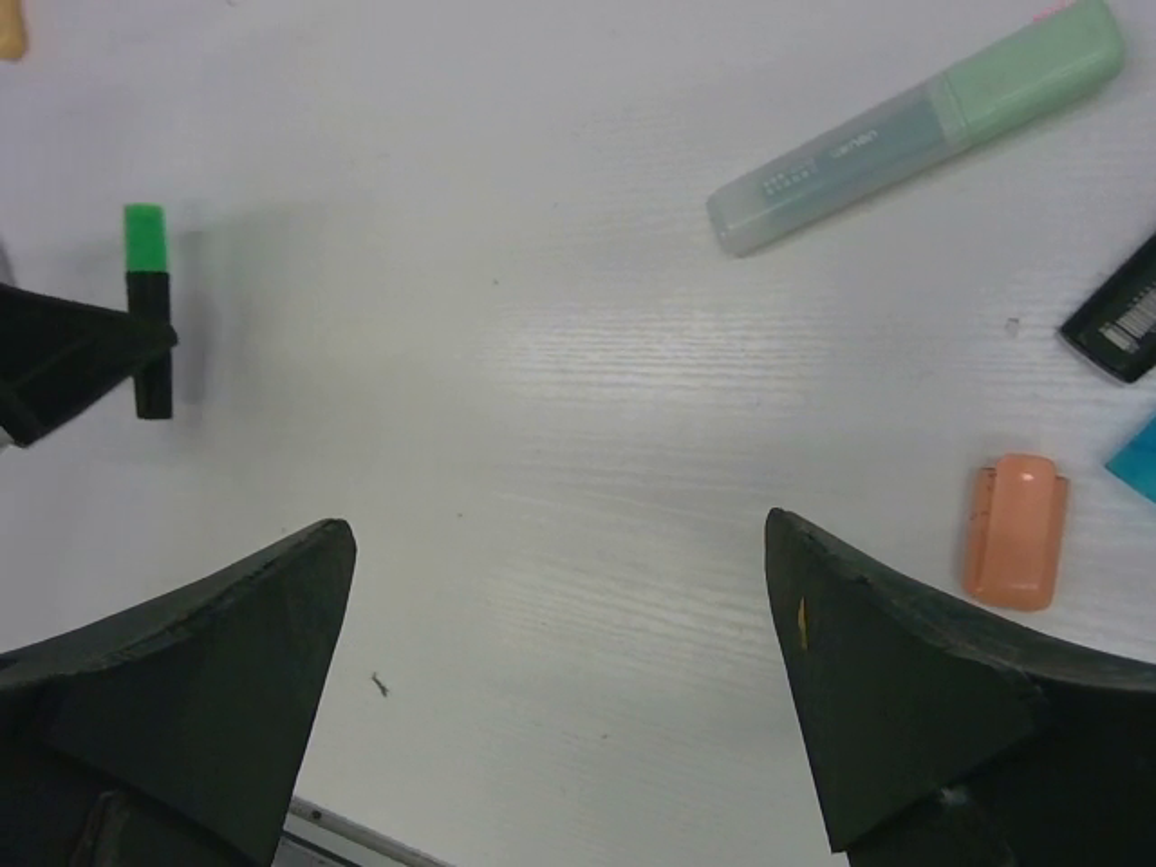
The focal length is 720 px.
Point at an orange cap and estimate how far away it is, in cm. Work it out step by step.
Pixel: (1021, 495)
Edge pixels: (1005, 605), (1026, 455)
Size in pixels = √((1026 - 1005)² + (605 - 455)²) = 151 px
Actual size ≈ 4.3 cm
Depth = focal length × actual size / size in pixels = 720 × 4.3 / 151 = 20.5 cm
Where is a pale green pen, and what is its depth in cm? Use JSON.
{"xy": [1061, 58], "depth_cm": 19.1}
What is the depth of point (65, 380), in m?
0.308
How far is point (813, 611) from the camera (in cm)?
11.8
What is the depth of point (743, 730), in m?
0.251
